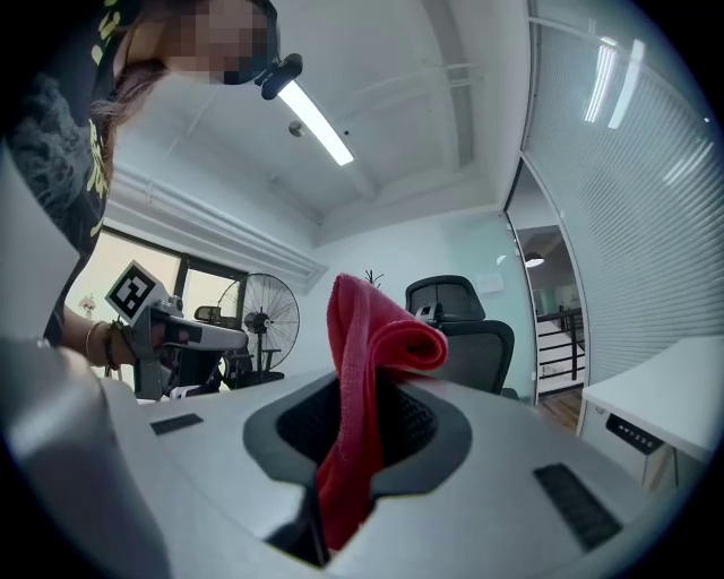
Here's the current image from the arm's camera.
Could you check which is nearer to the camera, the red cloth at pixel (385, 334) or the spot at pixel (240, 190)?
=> the red cloth at pixel (385, 334)
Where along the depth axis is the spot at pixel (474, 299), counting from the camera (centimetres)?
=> 57 centimetres
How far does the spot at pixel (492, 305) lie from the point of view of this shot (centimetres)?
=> 161 centimetres
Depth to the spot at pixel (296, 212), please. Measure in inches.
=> 114 inches
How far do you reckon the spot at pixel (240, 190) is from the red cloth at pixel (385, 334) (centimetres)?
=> 287 centimetres
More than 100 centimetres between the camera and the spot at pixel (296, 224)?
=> yes
